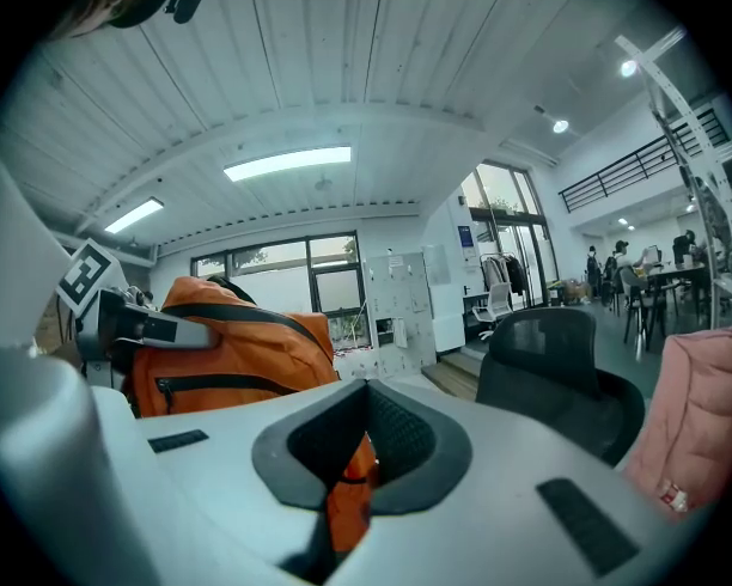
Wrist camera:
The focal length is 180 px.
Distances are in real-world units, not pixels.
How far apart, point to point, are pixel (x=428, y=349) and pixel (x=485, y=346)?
approximately 3 feet
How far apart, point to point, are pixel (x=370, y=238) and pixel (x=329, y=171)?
approximately 5 feet
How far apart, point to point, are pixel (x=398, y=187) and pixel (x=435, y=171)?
approximately 2 feet
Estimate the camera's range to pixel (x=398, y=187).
approximately 9 feet
